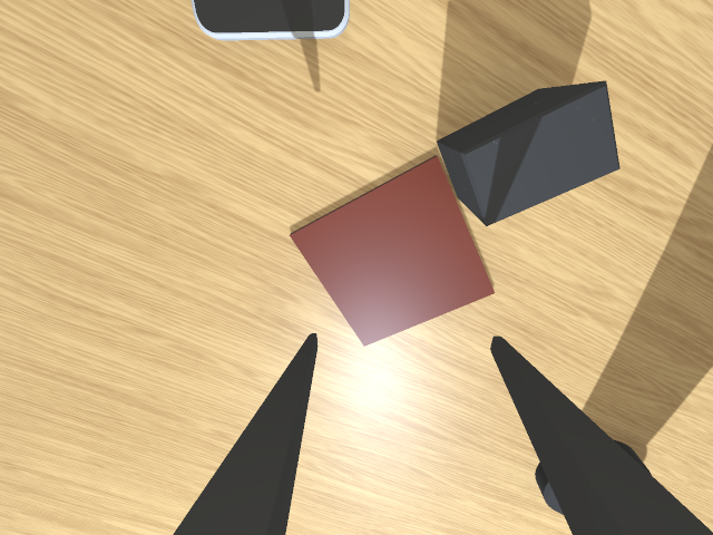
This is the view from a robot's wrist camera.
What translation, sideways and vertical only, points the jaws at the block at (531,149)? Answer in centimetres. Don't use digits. five centimetres to the right, seven centimetres up
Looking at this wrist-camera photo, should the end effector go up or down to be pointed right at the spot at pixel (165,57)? up
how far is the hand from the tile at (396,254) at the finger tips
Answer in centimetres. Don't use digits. eight centimetres
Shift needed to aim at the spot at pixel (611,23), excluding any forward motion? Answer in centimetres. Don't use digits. ten centimetres to the right, twelve centimetres up
